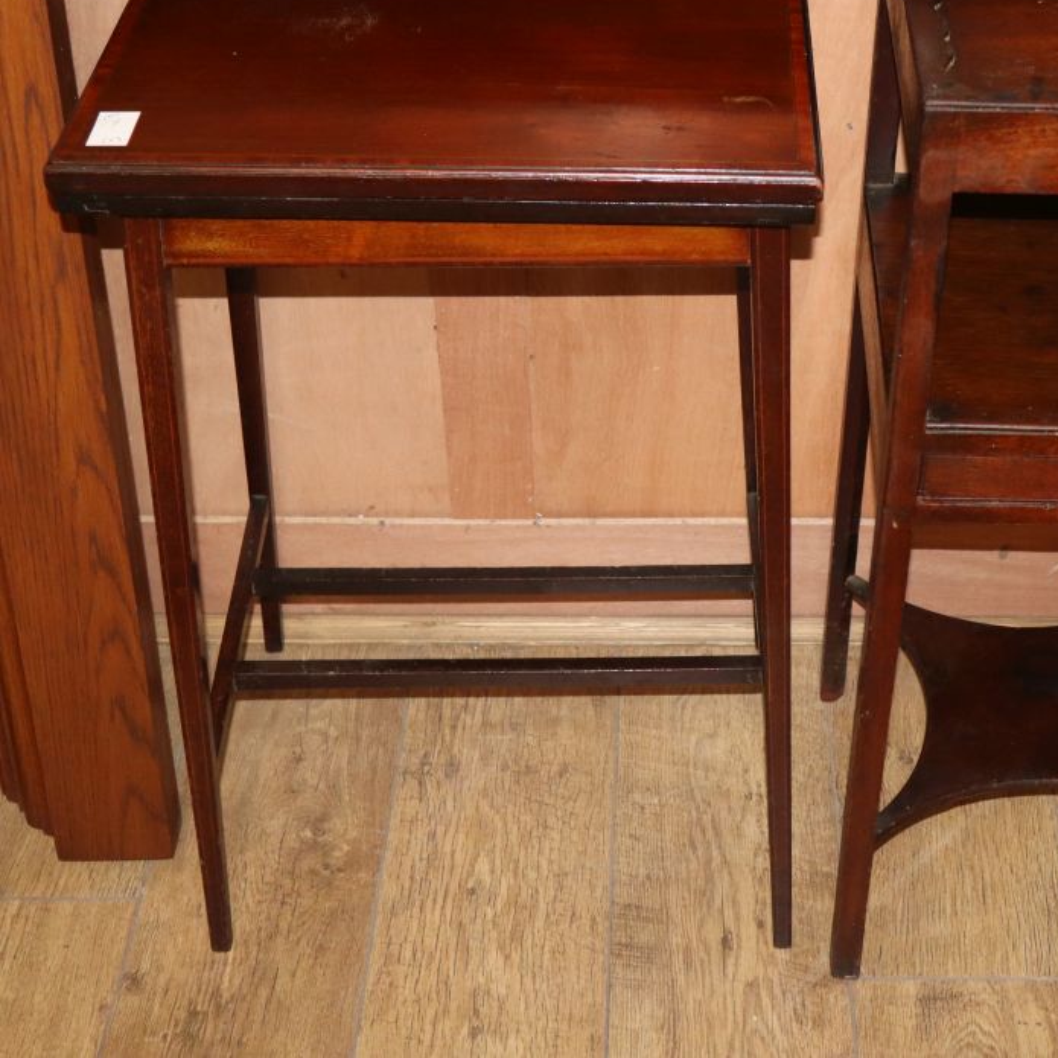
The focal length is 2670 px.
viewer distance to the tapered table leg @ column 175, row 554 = 1.999 meters
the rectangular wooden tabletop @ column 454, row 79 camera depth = 1.835 meters
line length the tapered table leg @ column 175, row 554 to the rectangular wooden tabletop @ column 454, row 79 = 0.435 meters
